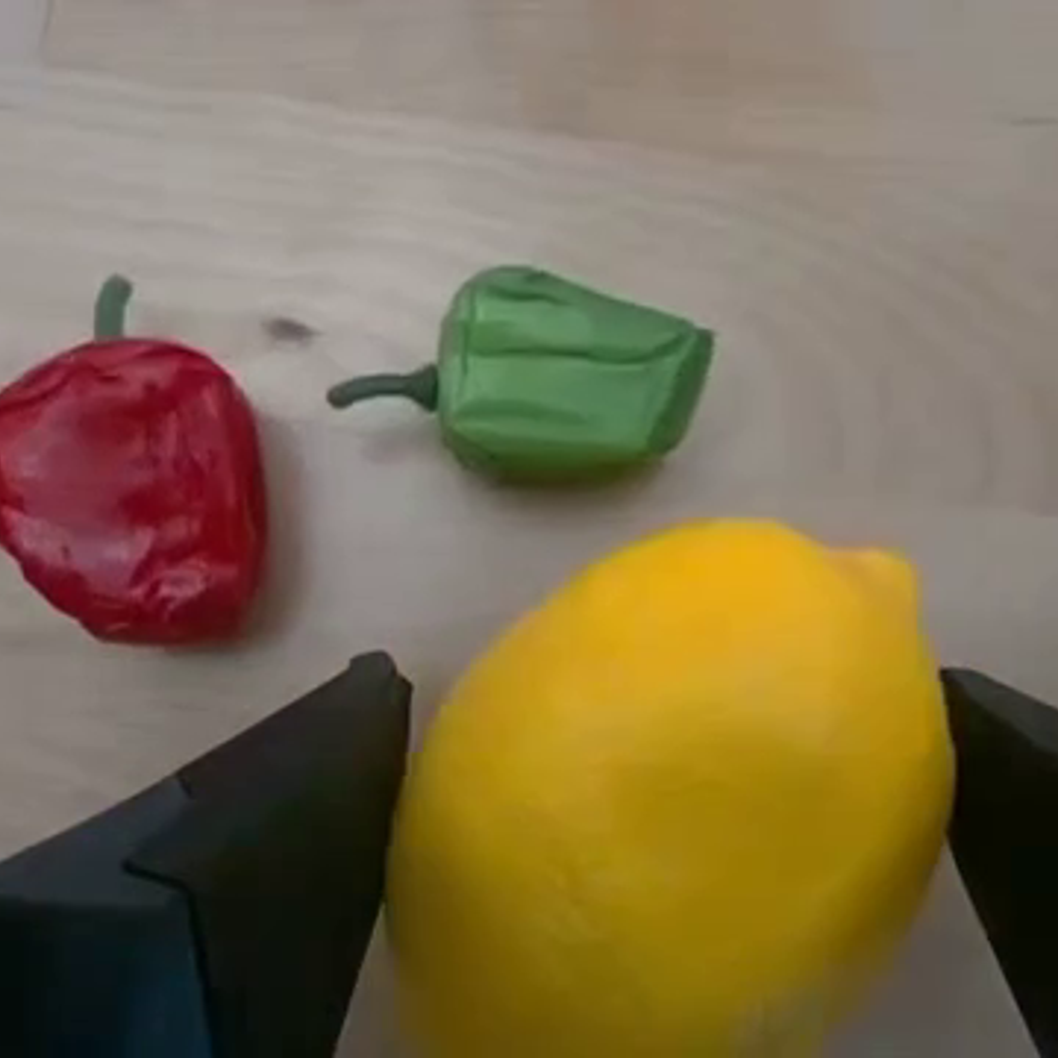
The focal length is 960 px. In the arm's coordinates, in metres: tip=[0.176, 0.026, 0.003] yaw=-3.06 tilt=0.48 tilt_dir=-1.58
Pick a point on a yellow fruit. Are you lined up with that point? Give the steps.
Yellow fruit: at (677, 806)
Spot straight below the gripper: (686, 696)
Offset right in the picture ~ -0.006 m
Offset up in the picture ~ -0.007 m
Picture right, in the arm's axes = (cos(yaw), sin(yaw)) = (cos(-3.06), sin(-3.06)) = (-0.997, -0.082)
Picture up, in the arm's axes = (-sin(yaw), cos(yaw)) = (0.082, -0.997)
Move = offset right * picture right + offset up * picture up = -0.006 * (-0.997, -0.082) + (-0.007) * (0.082, -0.997) = (0.005, 0.007) m
New position = tip + move = (0.176, 0.026) + (0.005, 0.007) = (0.181, 0.033) m
Length of the move = sqrt(0.005**2 + 0.007**2) = 0.009 m
Lined up (within 0.02 m)? 0.009 < 0.02, so yes
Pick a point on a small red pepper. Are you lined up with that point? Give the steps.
Small red pepper: at (121, 454)
Spot straight below the gripper: (686, 696)
Offset right in the picture ~ -0.064 m
Offset up in the picture ~ 0.027 m
Picture right, in the arm's axes = (cos(yaw), sin(yaw)) = (cos(-3.06), sin(-3.06)) = (-0.997, -0.082)
Picture up, in the arm's axes = (-sin(yaw), cos(yaw)) = (0.082, -0.997)
Move = offset right * picture right + offset up * picture up = -0.064 * (-0.997, -0.082) + 0.027 * (0.082, -0.997) = (0.066, -0.022) m
New position = tip + move = (0.176, 0.026) + (0.066, -0.022) = (0.242, 0.004) m
Length of the move = sqrt(0.066**2 + (-0.022)**2) = 0.070 m
Lined up (within 0.02 m)? 0.070 >= 0.02, so no
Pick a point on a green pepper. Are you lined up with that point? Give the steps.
Green pepper: at (559, 386)
Spot straight below the gripper: (686, 696)
Offset right in the picture ~ -0.014 m
Offset up in the picture ~ 0.035 m
Picture right, in the arm's axes = (cos(yaw), sin(yaw)) = (cos(-3.06), sin(-3.06)) = (-0.997, -0.082)
Picture up, in the arm's axes = (-sin(yaw), cos(yaw)) = (0.082, -0.997)
Move = offset right * picture right + offset up * picture up = -0.014 * (-0.997, -0.082) + 0.035 * (0.082, -0.997) = (0.017, -0.034) m
New position = tip + move = (0.176, 0.026) + (0.017, -0.034) = (0.193, -0.008) m
Length of the move = sqrt(0.017**2 + (-0.034)**2) = 0.038 m
Lined up (within 0.02 m)? 0.038 >= 0.02, so no
